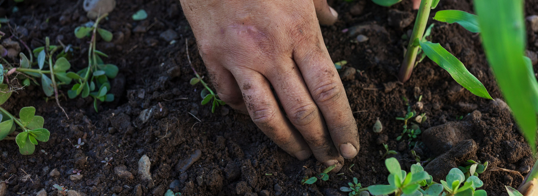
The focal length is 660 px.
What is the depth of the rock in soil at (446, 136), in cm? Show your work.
Endpoints: (426, 146), (469, 123)
Physical size ≈ 3.3 cm
Size in pixels = √((469 - 426)² + (146 - 123)²) = 49 px
Depth = focal length · physical size / size in pixels = 660 · 3.3 / 49 = 44.4 cm
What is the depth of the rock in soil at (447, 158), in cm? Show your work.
Endpoints: (429, 174), (476, 144)
Physical size ≈ 3.6 cm
Size in pixels = √((476 - 429)² + (174 - 144)²) = 56 px
Depth = focal length · physical size / size in pixels = 660 · 3.6 / 56 = 42.4 cm
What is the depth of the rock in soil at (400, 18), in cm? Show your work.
Endpoints: (387, 18), (414, 18)
Physical size ≈ 2.1 cm
Size in pixels = 414 - 387 = 27 px
Depth = focal length · physical size / size in pixels = 660 · 2.1 / 27 = 51.3 cm
